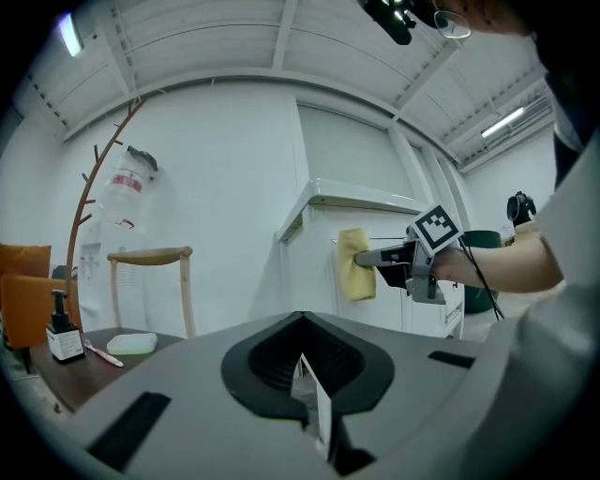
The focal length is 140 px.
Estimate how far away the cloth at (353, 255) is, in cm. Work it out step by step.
Physical size ≈ 15.1 cm
Opposite edges: (350, 228), (360, 300)
Size in the image = sqrt((360 - 350)^2 + (300 - 228)^2) = 73 px
Distance = focal length * physical size / size in the image = 140 * 15.1 / 73 = 29.0 cm
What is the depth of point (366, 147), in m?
1.504
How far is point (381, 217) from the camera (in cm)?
40.4
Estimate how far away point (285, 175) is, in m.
0.932
